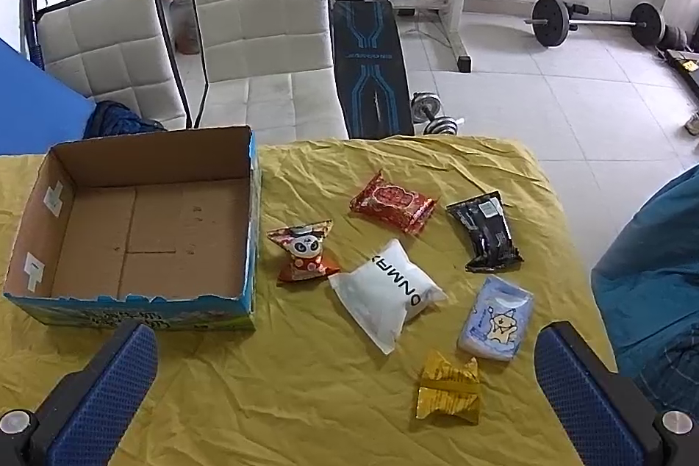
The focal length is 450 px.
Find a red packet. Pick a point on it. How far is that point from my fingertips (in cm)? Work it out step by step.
Where the fingertips would meet: pixel (348, 319), depth ≈ 12.9 cm
Red packet: pixel (392, 203), depth ≈ 64.4 cm
Ahead = object depth - fingertip depth = 64.4 - 12.9 = 51.5 cm
Right of the fingertips ≈ 6.7 cm
Down from the fingertips ≈ -2.5 cm
Total distance = √(ahead² + right² + down²) = √(51.5² + 6.7² + (-2.5)²) = 52.0 cm
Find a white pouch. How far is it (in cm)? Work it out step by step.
Location: (384, 291)
Edges: (355, 320), (417, 266)
Size in the image = √((417 - 355)² + (320 - 266)²) = 82 px
Physical size ≈ 10.3 cm
Depth = focal length × physical size / size in the image = 450 × 10.3 / 82 = 56.5 cm
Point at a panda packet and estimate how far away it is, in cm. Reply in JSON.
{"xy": [303, 254], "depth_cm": 56.6}
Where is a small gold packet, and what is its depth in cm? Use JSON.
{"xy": [449, 388], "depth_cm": 47.2}
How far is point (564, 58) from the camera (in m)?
2.194
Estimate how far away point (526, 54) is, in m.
2.193
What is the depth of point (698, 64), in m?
2.177
